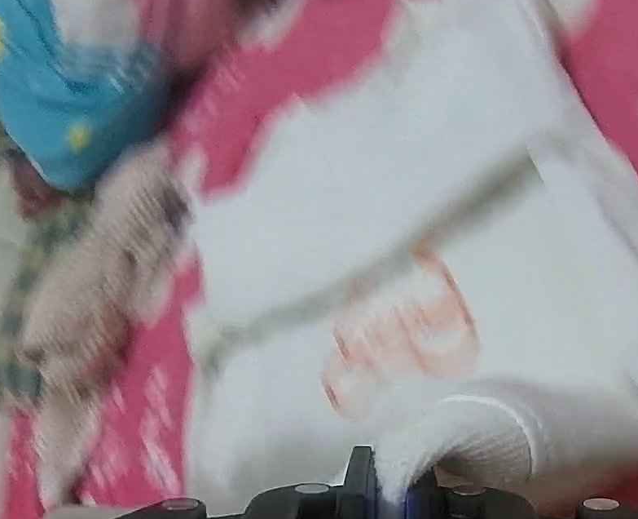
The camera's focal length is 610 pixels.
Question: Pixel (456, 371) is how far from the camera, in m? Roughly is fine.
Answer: 0.35 meters

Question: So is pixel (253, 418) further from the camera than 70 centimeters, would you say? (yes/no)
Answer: no

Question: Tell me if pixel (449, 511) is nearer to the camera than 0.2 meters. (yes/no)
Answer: yes

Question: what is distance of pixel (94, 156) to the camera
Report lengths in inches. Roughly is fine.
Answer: 40 inches

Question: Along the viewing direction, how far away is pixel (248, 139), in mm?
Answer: 728 millimeters

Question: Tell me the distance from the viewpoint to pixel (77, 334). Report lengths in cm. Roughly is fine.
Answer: 78 centimeters

